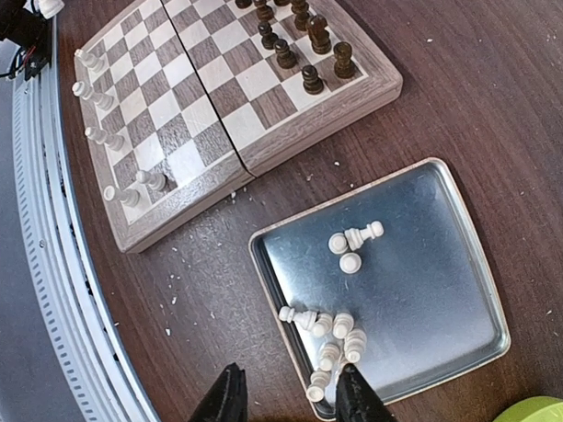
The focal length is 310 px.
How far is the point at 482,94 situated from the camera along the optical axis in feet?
0.73

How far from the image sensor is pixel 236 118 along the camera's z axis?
0.24 m

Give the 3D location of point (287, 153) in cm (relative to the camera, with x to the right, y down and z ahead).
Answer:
(0.5, -4.5, 24.3)

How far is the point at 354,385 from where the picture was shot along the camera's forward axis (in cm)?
7.5

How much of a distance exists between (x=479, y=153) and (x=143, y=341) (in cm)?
35.5

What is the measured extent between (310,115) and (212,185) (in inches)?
3.67

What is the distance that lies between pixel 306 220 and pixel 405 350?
133 millimetres

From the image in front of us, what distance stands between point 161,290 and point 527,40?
1.440ft

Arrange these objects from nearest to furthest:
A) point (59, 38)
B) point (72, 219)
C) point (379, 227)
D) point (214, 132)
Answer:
point (379, 227) → point (214, 132) → point (72, 219) → point (59, 38)

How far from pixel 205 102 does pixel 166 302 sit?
0.18m

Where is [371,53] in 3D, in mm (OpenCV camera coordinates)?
(72, -127, 224)

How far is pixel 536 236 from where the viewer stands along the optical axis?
0.653ft

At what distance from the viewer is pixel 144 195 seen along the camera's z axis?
26.0 cm

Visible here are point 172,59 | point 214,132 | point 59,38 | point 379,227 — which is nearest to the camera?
point 379,227

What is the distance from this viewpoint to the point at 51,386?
0.30 meters

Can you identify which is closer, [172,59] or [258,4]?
[258,4]

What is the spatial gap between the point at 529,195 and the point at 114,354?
43.4cm

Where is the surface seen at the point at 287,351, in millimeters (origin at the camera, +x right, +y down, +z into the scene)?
(5, 116, 240)

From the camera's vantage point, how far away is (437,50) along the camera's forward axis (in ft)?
0.77

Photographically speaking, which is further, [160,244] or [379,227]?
[160,244]

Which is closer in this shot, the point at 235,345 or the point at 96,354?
the point at 235,345

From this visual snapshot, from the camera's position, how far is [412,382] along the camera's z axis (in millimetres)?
211

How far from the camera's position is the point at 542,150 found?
20.3cm
